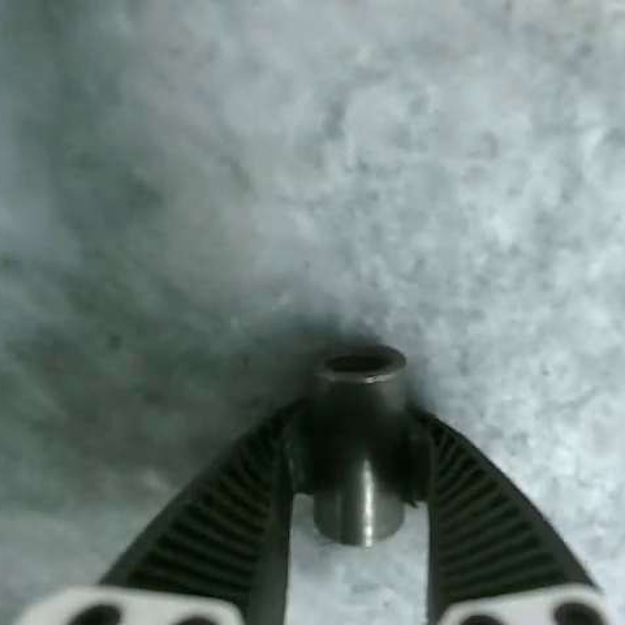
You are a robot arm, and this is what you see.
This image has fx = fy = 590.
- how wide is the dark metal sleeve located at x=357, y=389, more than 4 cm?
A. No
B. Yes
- A.
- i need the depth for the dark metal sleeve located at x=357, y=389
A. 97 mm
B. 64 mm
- A.
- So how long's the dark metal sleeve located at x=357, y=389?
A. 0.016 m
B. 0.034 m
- B.
